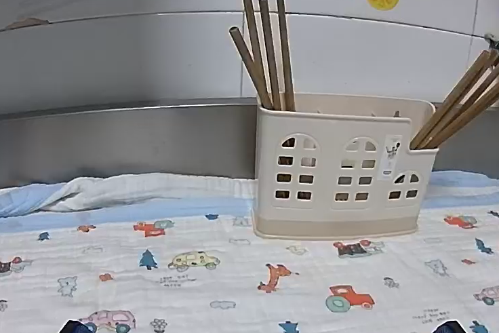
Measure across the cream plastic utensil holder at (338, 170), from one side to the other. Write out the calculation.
Real size ≈ 15.7 cm
Edges: (343, 239), (348, 95)
Apparent size = √((348 − 343)² + (239 − 95)²) = 144 px
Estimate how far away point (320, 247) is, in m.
0.44
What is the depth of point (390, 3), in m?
0.48
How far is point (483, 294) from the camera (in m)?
0.38
